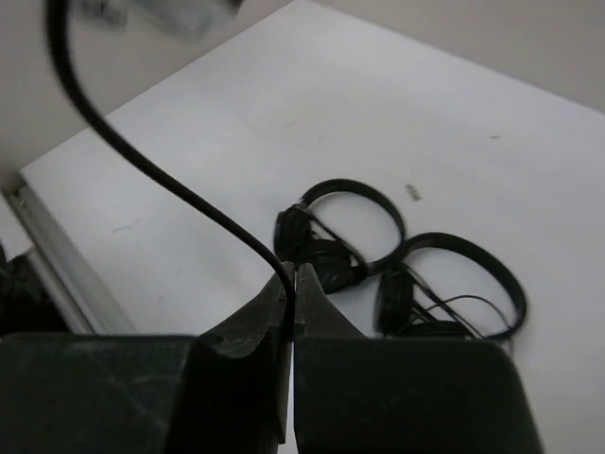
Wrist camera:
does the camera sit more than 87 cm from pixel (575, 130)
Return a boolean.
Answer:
false
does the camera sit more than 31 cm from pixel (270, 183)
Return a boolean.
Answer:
true
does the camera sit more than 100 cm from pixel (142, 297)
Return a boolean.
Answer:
false
